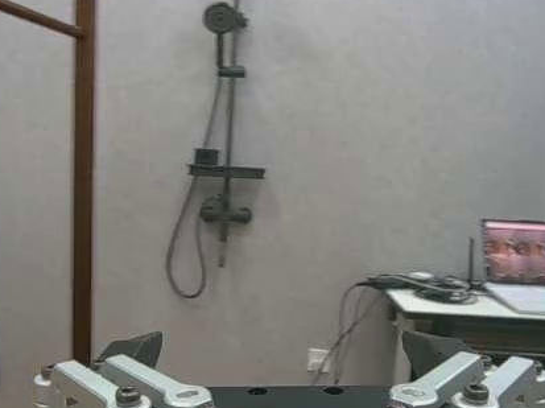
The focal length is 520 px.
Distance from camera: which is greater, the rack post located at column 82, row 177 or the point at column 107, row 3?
The point at column 107, row 3, it's more distant.
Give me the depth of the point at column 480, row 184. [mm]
The point at column 480, row 184 sits about 2014 millimetres away.
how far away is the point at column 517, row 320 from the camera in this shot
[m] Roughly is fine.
About 1.52 metres.
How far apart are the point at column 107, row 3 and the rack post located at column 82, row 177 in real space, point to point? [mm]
Roughly 1066 millimetres.
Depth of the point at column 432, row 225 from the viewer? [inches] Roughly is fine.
Estimated at 80 inches.
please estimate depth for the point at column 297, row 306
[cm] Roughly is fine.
About 203 centimetres.
